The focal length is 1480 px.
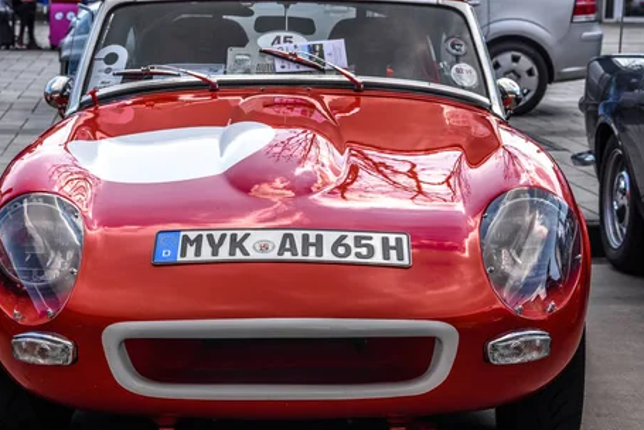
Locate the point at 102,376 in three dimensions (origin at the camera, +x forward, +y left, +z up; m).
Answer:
(3.55, 0.53, -0.39)

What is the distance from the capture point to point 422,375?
3.59 m

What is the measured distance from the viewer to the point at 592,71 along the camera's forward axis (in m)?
7.63

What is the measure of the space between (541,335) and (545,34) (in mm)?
10155

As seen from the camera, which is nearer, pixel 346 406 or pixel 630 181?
pixel 346 406

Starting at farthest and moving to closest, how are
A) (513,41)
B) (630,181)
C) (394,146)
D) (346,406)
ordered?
(513,41), (630,181), (394,146), (346,406)

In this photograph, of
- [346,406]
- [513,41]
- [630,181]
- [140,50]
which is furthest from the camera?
[513,41]

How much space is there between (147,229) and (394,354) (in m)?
0.68

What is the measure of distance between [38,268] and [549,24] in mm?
10407

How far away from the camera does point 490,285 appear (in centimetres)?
365

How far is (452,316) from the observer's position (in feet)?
11.6

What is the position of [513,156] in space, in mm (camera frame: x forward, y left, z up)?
(4141, -533, 164)

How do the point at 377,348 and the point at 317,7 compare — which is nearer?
the point at 377,348

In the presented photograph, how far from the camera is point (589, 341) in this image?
5602 mm

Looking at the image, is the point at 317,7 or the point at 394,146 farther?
the point at 317,7

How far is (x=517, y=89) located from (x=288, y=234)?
1.82m

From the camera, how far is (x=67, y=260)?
144 inches

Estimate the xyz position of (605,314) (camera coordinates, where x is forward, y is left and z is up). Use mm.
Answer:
(6095, -1162, -410)

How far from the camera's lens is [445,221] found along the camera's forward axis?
3.73 m

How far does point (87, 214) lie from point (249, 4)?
1.57 m

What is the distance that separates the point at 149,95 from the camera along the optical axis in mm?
4732

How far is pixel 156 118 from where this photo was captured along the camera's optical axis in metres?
4.42

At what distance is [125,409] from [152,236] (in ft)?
1.41
